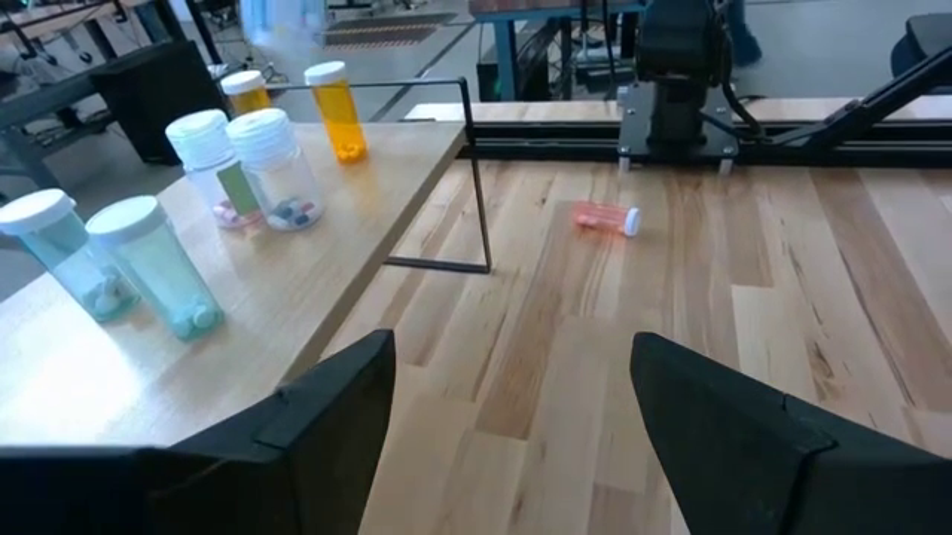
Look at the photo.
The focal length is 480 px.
The white cap at (134, 216) right of the gripper? Yes or no? -> no
Is the target, the pink bottle, left or right of where the fingers are? Tell me briefly. -> Right.
How far forward of the tool tip is the white cap at (134, 216), along the tool axis (millimetres)? Tell me briefly. -> 87 millimeters more.
How far is the pink bottle in front of your fingers, counting only the gripper's forward direction (millimetres)? Tell me briefly. -> Still 366 millimeters.
